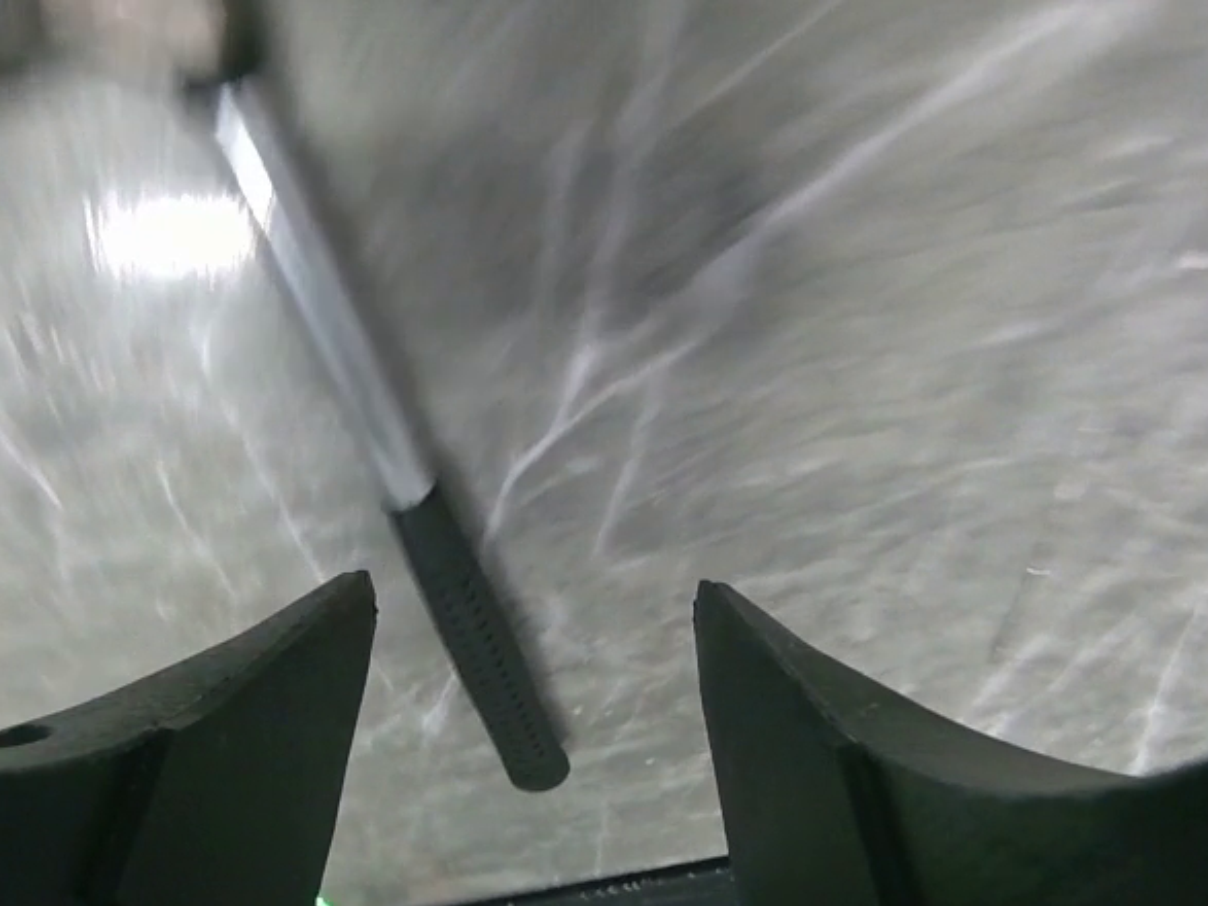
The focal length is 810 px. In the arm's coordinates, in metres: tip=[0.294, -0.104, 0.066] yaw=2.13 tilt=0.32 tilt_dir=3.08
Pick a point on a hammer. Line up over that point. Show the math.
Hammer: at (194, 46)
Spot straight below the gripper: (499, 441)
Offset right in the picture ≈ -0.048 m
Offset up in the picture ≈ 0.085 m
Picture right, in the arm's axes = (cos(yaw), sin(yaw)) = (cos(2.13), sin(2.13)) = (-0.531, 0.848)
Picture up, in the arm's axes = (-sin(yaw), cos(yaw)) = (-0.848, -0.531)
Move = offset right × picture right + offset up × picture up = -0.048 × (-0.531, 0.848) + 0.085 × (-0.848, -0.531) = (-0.047, -0.086) m
Goal = tip + move = (0.294, -0.104) + (-0.047, -0.086) = (0.247, -0.190) m
Length of the move = √((-0.047)² + (-0.086)²) = 0.098 m
Already lined up (within 0.02 m)? 0.098 ≥ 0.02, so no
